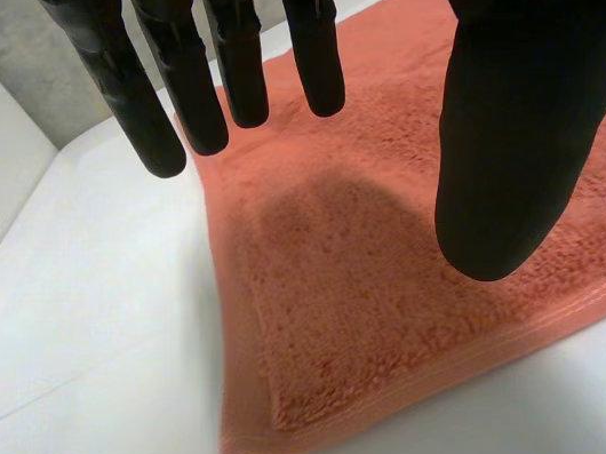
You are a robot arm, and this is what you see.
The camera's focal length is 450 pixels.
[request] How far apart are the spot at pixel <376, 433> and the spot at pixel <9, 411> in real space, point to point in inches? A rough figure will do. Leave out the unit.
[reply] 7
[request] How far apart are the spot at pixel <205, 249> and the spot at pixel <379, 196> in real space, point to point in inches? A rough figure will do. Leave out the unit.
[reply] 4
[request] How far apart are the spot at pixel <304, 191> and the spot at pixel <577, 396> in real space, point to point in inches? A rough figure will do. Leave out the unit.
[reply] 6
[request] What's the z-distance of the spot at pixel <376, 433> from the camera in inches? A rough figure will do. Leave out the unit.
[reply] 5
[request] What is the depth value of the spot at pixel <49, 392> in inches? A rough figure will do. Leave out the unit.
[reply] 8
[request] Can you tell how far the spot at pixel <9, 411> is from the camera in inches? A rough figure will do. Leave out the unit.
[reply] 8
